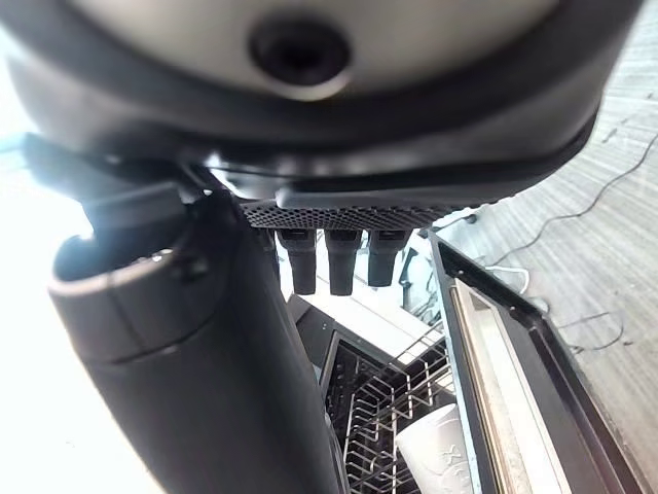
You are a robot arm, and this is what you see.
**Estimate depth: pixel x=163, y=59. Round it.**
4 cm

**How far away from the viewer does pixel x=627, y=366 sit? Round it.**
66 cm

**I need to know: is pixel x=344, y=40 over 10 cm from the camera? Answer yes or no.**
no

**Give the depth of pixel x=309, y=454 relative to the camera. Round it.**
8 cm

